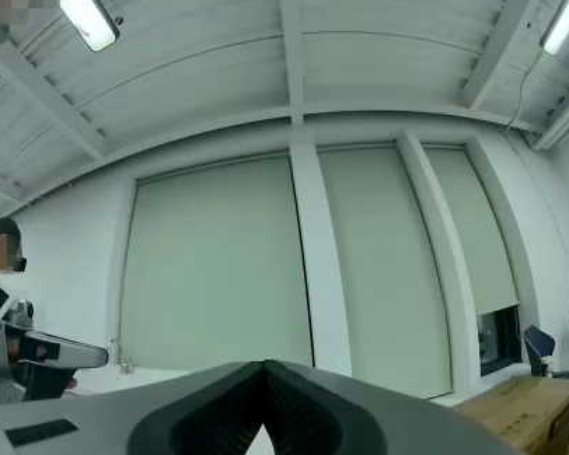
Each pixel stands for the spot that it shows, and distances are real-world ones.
Please give distance of pixel x=227, y=329 from pixel x=402, y=217. distance from pixel x=227, y=329 to pixel x=402, y=217 is roughly 1.59 m
Work out which of pixel x=303, y=340 and pixel x=402, y=217 is closer to the camera. In the comparison between pixel x=303, y=340 and pixel x=402, y=217, the closer to the camera is pixel x=303, y=340.
Compute the norm of the vector from pixel x=386, y=144 to pixel x=303, y=340. Measured point to point, pixel x=386, y=144 and pixel x=303, y=340 are 1.86 m apart.
If you stretched a string from pixel x=405, y=312 straight to pixel x=132, y=221, how long would it be? Between pixel x=405, y=312 and pixel x=132, y=221, the distance is 2.46 m.
nearer the camera? pixel x=227, y=329 or pixel x=132, y=221 Looking at pixel x=227, y=329 and pixel x=132, y=221, what sits nearer the lens is pixel x=227, y=329.
Is distance camera to pixel x=226, y=161 smaller than 3.9 m? Write 1 for yes and 0 for no. 1
Of pixel x=405, y=312 and pixel x=386, y=144, which lies nearer to the camera? Looking at pixel x=405, y=312 and pixel x=386, y=144, what sits nearer the lens is pixel x=405, y=312.
